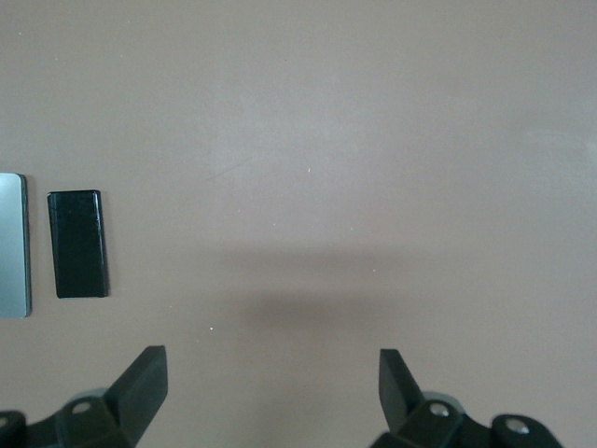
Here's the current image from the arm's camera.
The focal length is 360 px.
open gripper how much for the phone at pixel 76,210?
Answer:
3.0 inches
How long is the phone at pixel 76,210, measured along its longest visible side?
Answer:
6.0 inches
Looking at this photo, what's the depth of the phone at pixel 76,210?
Answer:
20.3 inches
